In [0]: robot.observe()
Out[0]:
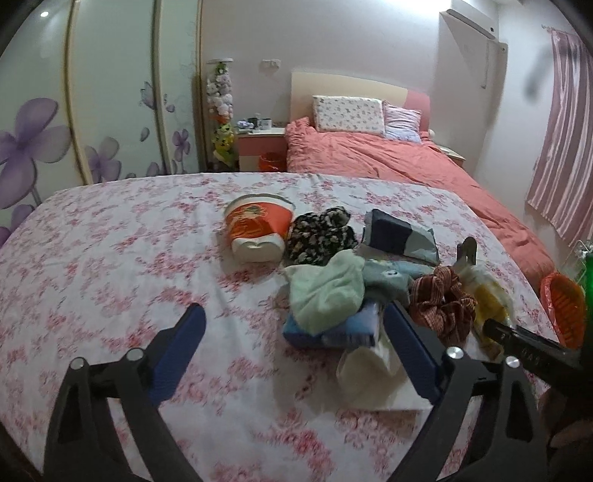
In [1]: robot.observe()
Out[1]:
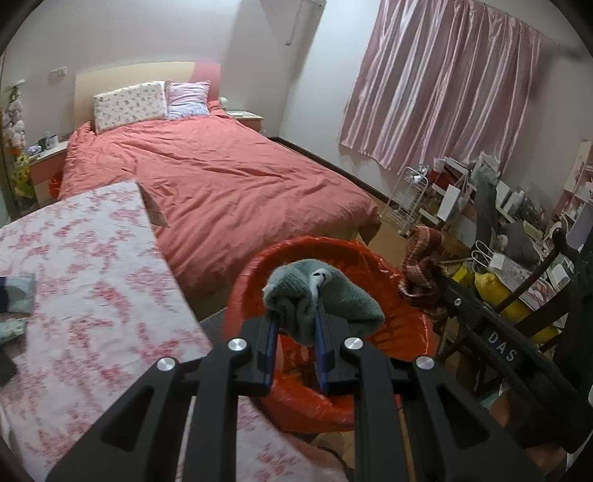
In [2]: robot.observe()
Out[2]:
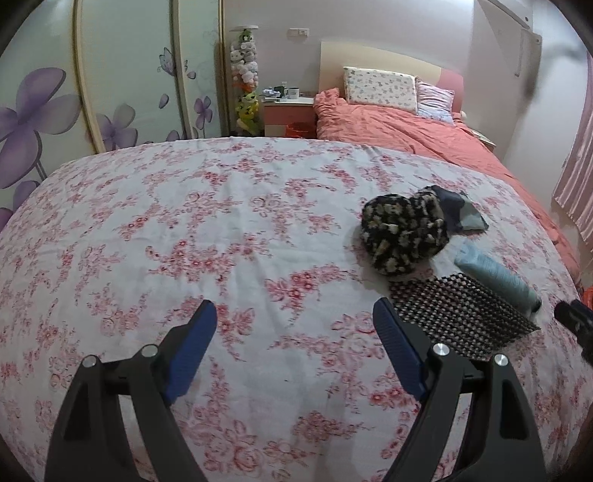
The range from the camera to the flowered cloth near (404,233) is 6.4 inches.
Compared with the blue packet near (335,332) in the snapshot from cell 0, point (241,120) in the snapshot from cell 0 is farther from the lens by 74.2 inches.
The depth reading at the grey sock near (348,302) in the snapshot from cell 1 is 4.8 inches.
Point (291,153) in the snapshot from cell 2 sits 12.9 inches from the camera.
